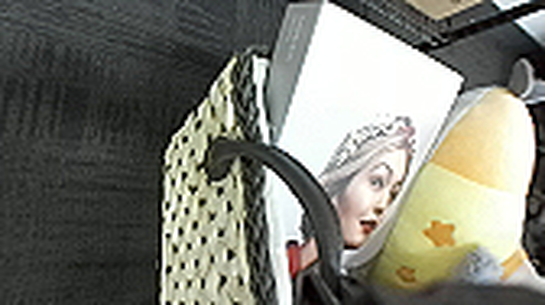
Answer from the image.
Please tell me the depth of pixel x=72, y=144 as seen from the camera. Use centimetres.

Close to 45.6 cm.

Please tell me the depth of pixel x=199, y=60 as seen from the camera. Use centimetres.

Close to 59.2 cm.

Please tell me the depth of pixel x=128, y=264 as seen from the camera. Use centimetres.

Close to 49.9 cm.

